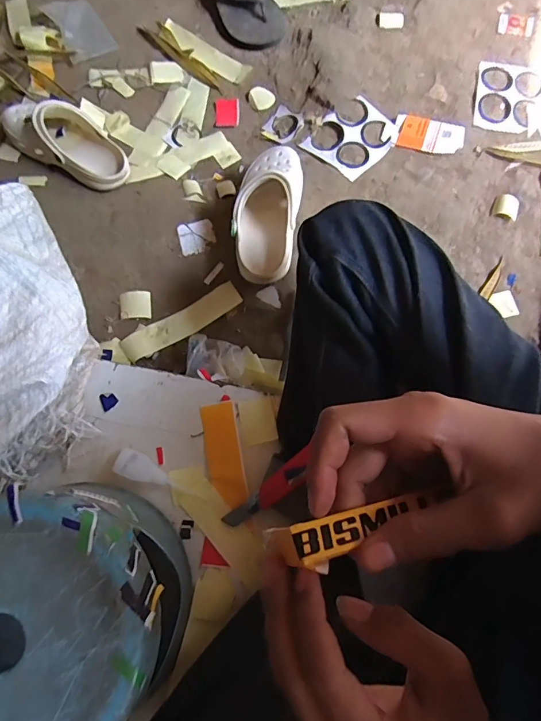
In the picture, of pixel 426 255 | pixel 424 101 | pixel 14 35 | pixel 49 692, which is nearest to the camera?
pixel 49 692

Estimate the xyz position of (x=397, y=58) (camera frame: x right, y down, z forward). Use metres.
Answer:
(0.231, -0.536, 0.838)

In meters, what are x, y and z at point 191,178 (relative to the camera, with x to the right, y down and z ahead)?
(-0.142, -0.319, 0.819)

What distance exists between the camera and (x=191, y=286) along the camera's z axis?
2.321ft

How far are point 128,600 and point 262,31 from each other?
99.9 centimetres

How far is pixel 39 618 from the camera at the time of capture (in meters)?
0.314

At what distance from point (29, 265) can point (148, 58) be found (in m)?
0.642

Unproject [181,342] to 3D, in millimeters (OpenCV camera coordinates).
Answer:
(-139, -20, 680)

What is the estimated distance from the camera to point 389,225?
0.471 metres

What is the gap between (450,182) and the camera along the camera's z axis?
2.485 feet

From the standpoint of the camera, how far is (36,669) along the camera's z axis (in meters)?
0.301

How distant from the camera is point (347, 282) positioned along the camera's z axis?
18.01 inches

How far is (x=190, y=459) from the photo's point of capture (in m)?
0.508

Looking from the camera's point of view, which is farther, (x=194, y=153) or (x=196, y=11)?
(x=196, y=11)

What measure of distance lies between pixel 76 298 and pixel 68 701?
0.398m

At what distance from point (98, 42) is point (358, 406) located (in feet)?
3.378

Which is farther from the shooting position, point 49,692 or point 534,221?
point 534,221

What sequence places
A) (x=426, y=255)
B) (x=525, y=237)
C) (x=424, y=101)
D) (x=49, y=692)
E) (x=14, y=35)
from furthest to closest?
(x=14, y=35) > (x=424, y=101) > (x=525, y=237) > (x=426, y=255) > (x=49, y=692)

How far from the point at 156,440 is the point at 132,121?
25.80 inches

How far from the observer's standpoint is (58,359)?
459mm

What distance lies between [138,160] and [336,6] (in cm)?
48.6

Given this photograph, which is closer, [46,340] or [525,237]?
[46,340]

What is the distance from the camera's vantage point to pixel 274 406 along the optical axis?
52.4 cm
